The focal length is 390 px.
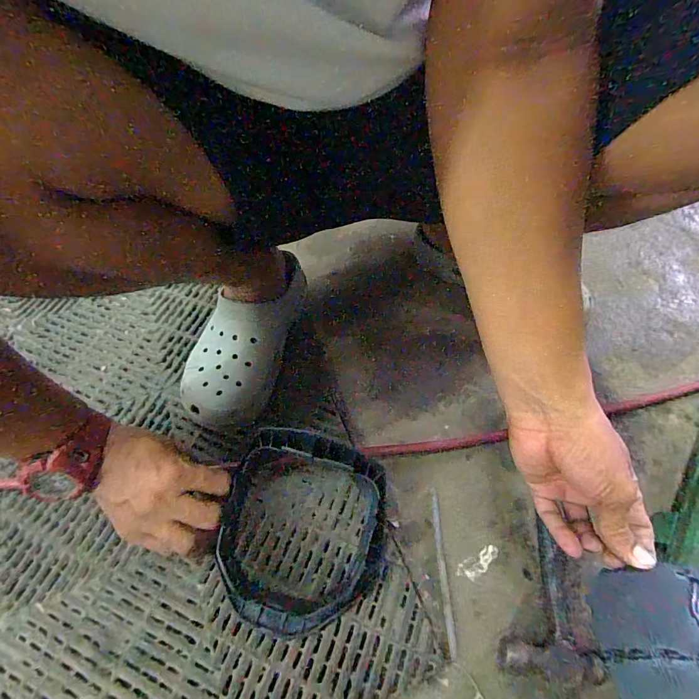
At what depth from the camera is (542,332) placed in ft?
0.90

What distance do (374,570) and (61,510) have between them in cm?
36.3

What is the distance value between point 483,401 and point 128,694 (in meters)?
0.48

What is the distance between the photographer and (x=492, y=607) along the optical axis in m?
0.39

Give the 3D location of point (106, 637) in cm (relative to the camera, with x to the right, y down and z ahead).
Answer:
(-23.9, 28.4, 38.1)

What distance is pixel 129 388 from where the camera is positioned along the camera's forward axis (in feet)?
1.74

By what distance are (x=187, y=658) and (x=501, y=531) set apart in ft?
1.12

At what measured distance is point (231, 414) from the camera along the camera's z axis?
17.94 inches

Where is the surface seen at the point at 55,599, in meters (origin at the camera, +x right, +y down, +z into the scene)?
(-0.303, 0.258, 0.399)

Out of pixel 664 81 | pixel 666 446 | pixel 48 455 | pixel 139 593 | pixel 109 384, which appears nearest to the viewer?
pixel 664 81

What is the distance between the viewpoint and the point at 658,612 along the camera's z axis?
251 millimetres

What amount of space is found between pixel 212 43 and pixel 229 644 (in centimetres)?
47.1

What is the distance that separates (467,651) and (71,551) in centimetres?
42.4

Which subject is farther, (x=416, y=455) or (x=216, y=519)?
(x=416, y=455)

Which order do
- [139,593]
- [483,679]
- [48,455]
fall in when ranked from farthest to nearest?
[139,593], [483,679], [48,455]

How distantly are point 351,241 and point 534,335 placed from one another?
453 mm

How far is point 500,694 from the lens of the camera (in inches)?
13.97

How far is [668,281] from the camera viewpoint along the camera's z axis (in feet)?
2.02

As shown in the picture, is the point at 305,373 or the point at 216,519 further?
the point at 305,373

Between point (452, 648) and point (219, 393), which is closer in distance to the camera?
point (452, 648)

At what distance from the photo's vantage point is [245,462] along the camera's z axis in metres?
0.45

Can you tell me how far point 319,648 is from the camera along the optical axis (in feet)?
1.21

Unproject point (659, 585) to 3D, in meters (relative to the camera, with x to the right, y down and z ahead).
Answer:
(0.212, 0.162, 0.265)
